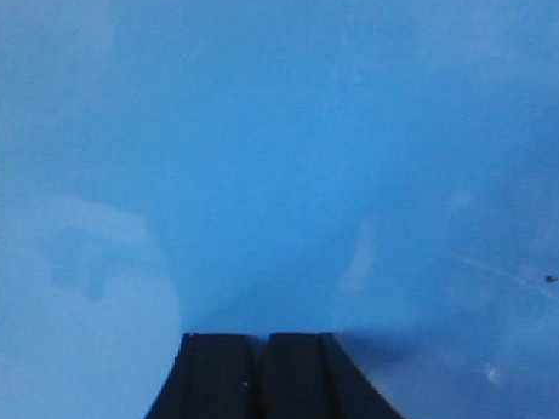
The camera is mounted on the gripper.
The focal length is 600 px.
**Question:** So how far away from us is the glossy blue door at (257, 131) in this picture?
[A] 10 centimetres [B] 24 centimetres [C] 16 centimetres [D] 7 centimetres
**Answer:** A

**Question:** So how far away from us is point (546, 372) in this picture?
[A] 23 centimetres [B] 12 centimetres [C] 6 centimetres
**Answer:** B

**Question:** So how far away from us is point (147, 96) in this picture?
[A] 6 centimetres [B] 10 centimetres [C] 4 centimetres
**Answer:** B

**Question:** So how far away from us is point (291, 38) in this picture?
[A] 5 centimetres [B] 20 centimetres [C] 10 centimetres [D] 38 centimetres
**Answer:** C

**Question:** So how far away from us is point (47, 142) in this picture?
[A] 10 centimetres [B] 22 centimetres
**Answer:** A

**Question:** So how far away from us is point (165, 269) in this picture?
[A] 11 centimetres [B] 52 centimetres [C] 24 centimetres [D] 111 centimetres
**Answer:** A

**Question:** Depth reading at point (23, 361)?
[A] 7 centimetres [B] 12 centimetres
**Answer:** B

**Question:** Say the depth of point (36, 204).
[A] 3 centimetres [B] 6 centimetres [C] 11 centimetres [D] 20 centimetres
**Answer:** C

